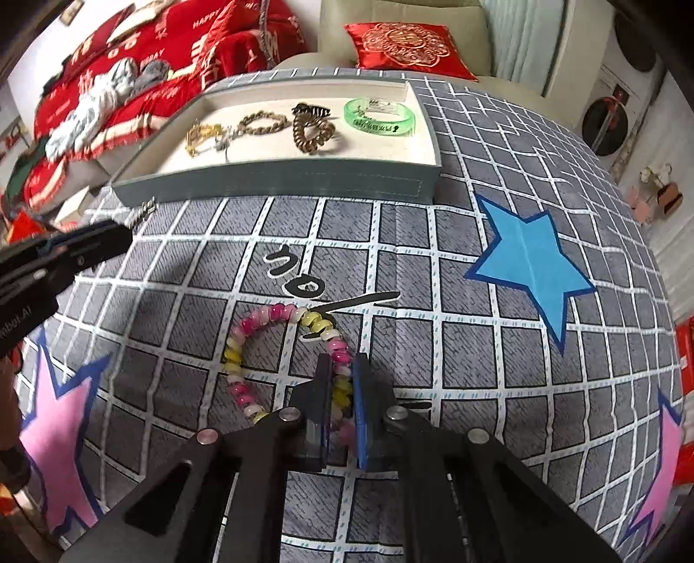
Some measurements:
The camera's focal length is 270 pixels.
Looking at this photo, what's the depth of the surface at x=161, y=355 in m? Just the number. 0.132
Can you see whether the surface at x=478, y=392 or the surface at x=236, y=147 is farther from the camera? surface at x=236, y=147
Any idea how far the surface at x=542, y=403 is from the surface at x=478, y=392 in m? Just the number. 0.048
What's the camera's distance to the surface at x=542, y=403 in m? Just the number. 0.113
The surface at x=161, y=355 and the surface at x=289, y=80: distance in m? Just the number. 0.338
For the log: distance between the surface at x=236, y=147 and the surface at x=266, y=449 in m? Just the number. 0.260
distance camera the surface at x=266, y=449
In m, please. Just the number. 0.059
